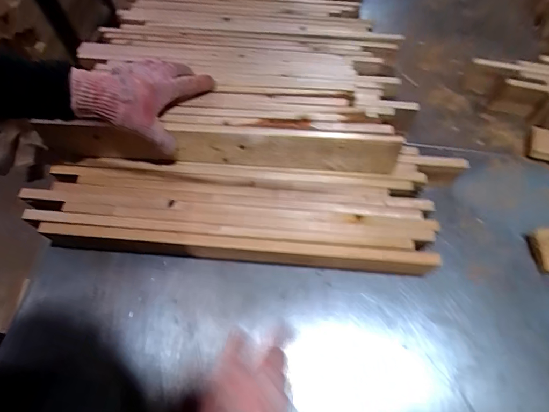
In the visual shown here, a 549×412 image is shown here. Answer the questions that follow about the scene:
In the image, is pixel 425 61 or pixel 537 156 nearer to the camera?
pixel 537 156

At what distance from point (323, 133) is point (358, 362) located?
296mm

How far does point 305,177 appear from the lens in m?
0.489

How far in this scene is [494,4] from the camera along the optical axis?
2.683 ft

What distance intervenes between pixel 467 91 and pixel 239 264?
0.557m

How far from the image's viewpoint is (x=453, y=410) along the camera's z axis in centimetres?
39.7

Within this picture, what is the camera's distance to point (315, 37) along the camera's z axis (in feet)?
2.118

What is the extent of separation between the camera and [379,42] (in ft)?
2.120

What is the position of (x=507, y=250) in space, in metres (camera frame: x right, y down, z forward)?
(0.336, 0.064, 0.491)

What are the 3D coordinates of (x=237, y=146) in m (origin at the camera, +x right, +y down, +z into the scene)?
(-0.052, -0.083, 0.470)

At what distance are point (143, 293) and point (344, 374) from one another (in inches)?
11.24

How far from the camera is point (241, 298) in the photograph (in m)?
0.470

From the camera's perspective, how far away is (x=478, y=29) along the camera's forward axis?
2.604 feet

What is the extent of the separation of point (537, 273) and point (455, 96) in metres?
0.362

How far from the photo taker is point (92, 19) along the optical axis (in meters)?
1.011

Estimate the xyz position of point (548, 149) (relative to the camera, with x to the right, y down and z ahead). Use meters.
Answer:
(0.430, -0.089, 0.534)

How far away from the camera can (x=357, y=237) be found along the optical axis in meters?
0.444

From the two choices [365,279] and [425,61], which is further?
[425,61]

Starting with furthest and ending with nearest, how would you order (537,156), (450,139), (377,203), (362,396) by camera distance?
(450,139) → (537,156) → (377,203) → (362,396)

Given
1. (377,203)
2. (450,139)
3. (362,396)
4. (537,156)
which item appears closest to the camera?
(362,396)

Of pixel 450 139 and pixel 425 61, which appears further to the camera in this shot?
pixel 425 61

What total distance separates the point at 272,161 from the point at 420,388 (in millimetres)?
343

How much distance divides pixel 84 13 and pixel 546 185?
3.962 ft
